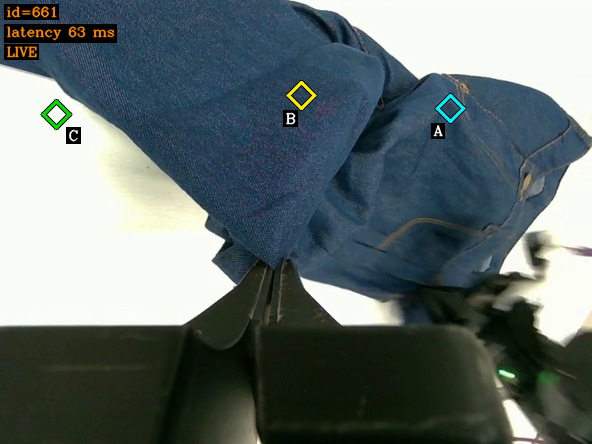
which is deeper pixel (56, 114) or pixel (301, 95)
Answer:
Pixel (56, 114).
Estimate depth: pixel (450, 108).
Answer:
32.1 cm.
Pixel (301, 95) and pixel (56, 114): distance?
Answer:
18.1 cm.
